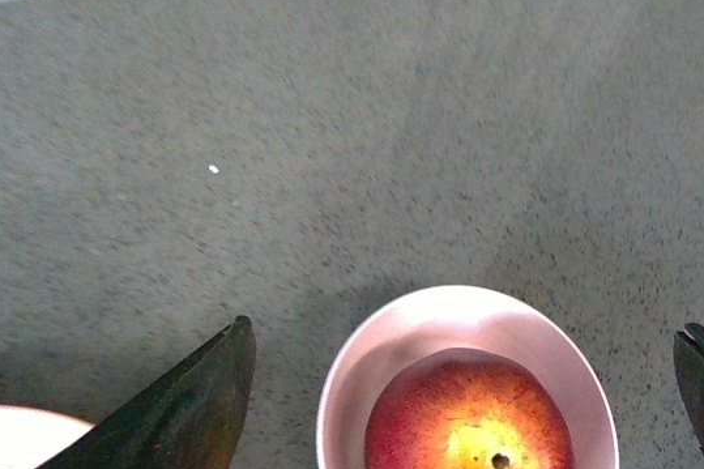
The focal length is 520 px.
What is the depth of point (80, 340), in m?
0.23
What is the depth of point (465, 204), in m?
0.31
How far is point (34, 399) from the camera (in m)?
0.21
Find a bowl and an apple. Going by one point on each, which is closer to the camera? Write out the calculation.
Bowl: pixel (429, 320), depth ≈ 22.7 cm
Apple: pixel (469, 447), depth ≈ 16.9 cm
Depths: 16.9 < 22.7
Closer to the camera: apple
